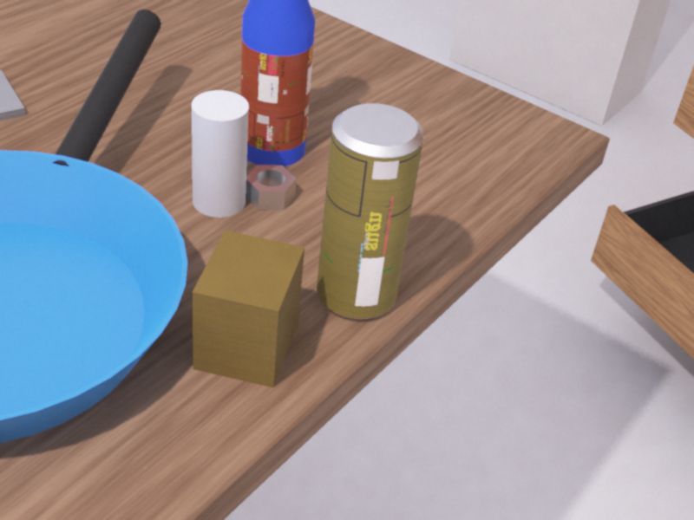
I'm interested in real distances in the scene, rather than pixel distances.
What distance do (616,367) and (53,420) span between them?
4.075 ft

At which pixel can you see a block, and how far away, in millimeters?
(246,308), 560 millimeters

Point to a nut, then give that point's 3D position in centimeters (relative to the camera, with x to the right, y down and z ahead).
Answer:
(270, 187), at (-5.5, -5.2, 71.8)

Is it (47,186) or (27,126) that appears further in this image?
(27,126)

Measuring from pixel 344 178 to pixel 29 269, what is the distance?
22.2 centimetres

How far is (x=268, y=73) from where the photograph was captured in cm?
71.4

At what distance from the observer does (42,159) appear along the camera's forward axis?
676mm

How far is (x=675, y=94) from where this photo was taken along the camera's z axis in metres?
2.335

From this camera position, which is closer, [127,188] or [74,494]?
[74,494]

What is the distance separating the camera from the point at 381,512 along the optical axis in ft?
4.514

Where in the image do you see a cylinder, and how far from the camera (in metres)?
(219, 152), 0.679 metres

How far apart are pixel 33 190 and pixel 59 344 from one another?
0.131m

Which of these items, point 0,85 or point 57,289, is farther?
point 0,85

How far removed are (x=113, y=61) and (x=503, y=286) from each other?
1.129 m

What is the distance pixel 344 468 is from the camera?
142.7cm

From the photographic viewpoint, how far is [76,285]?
25.27 inches

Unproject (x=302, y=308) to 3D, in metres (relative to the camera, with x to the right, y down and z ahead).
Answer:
(-0.029, 0.032, 0.650)

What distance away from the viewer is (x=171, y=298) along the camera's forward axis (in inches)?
23.30

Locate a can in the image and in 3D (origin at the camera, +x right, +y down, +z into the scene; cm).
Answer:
(367, 209), at (1.2, -2.9, 58.5)

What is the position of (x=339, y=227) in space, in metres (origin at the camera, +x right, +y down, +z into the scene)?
(-0.004, -0.019, 0.602)

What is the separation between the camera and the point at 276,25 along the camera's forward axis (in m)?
0.693
